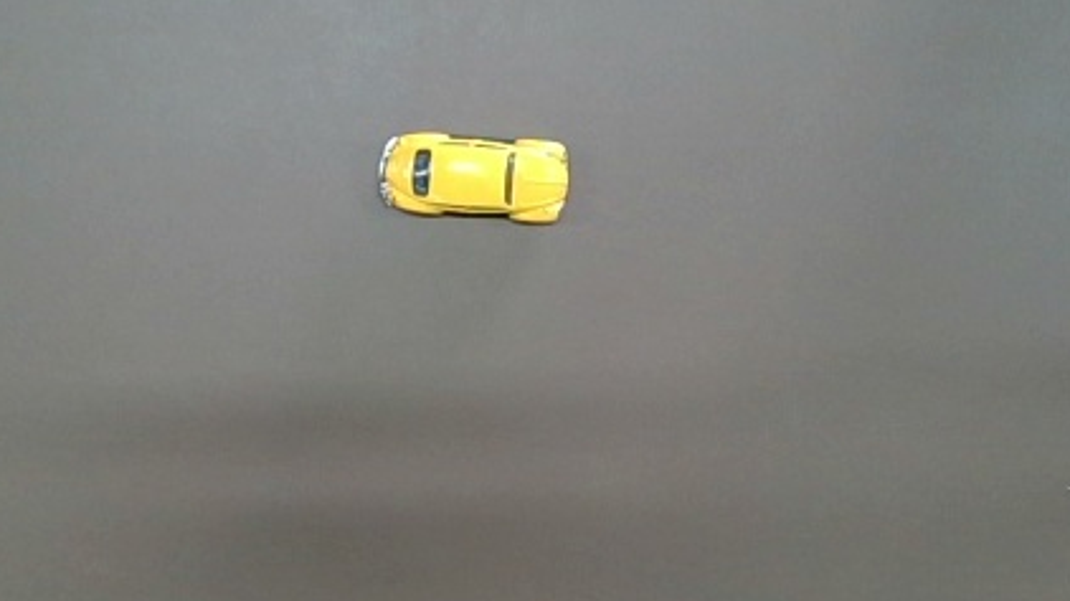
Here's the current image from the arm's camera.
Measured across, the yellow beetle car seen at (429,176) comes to 4.3 centimeters.
